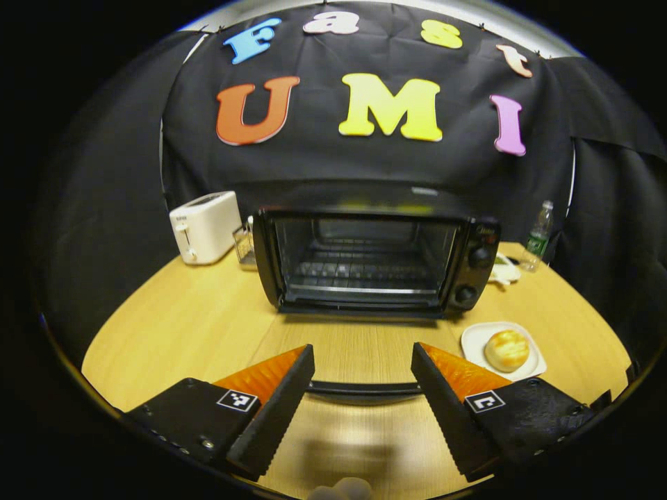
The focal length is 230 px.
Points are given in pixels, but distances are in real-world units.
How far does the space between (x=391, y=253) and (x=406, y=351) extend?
212 mm

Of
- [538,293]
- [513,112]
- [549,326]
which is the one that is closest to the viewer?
[549,326]

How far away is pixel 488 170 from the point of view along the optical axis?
0.553 m

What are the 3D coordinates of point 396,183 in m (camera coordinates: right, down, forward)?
(0.180, -0.225, 0.609)

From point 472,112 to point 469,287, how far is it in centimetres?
66.4

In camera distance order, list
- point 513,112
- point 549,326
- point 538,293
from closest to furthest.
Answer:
1. point 549,326
2. point 538,293
3. point 513,112

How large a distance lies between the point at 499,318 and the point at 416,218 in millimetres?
259

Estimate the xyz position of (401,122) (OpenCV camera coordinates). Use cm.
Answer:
(18.3, -43.3, 53.3)

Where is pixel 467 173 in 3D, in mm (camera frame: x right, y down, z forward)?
(412, -284, 569)

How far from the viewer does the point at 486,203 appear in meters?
0.604

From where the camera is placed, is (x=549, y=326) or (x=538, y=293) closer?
(x=549, y=326)

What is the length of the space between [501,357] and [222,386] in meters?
0.297

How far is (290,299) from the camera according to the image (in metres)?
0.330

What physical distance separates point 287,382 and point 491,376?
10.7 centimetres

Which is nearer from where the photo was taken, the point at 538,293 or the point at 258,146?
the point at 538,293

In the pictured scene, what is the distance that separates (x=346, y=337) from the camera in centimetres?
29.6

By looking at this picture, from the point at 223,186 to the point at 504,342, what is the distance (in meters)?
0.832

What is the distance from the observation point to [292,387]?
98 millimetres

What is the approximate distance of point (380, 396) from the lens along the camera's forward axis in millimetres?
187

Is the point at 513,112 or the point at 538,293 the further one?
the point at 513,112

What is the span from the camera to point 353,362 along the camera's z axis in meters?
0.254

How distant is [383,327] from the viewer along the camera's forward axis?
0.307m

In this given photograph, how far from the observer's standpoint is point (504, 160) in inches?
20.76
